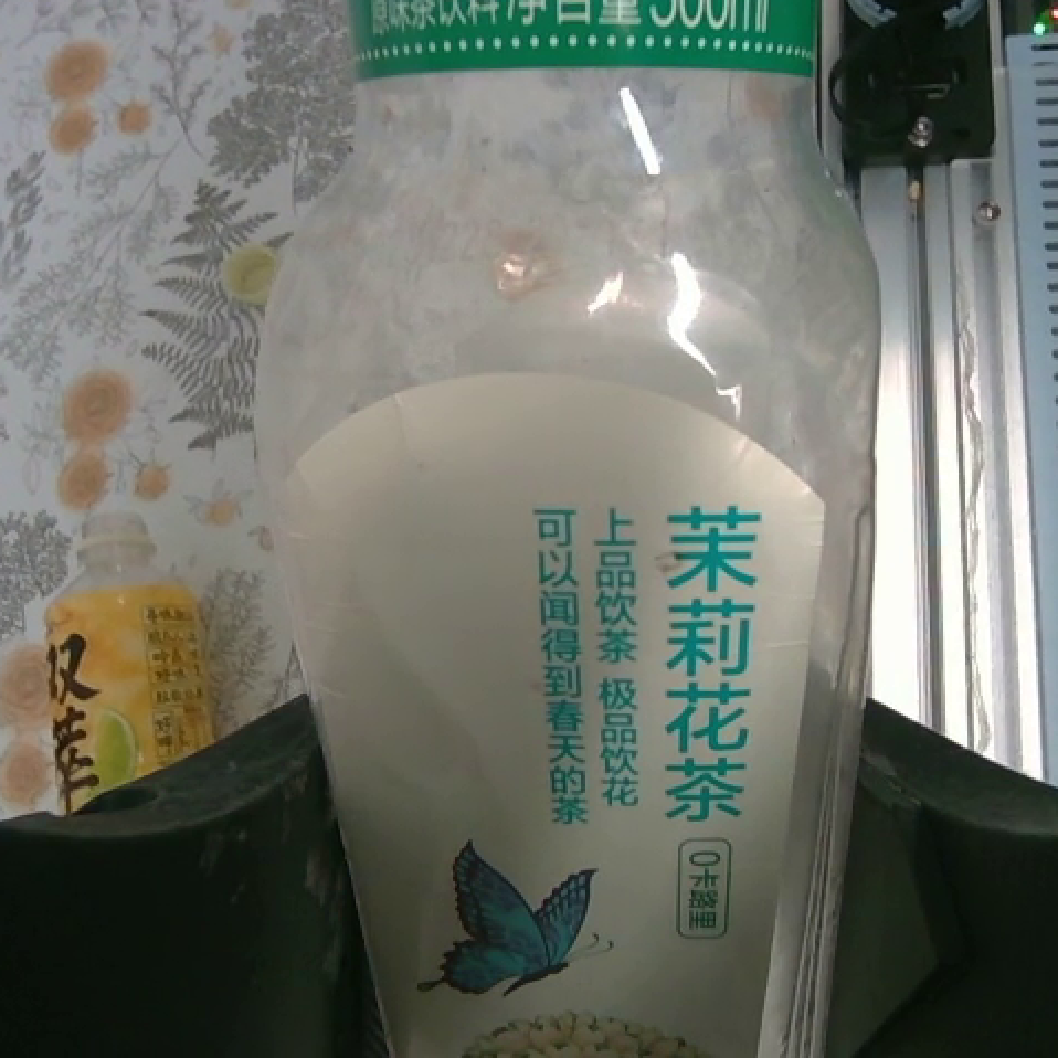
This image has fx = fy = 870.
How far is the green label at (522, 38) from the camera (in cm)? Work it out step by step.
Actual span ≈ 3.8 cm
Edges: (356, 38), (816, 38)
Apparent span = 816 - 356 = 460 px
Depth = focal length · actual span / apparent span = 870 · 3.8 / 460 = 7.2 cm
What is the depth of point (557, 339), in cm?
6.3
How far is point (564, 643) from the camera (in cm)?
6.9
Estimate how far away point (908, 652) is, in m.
0.374
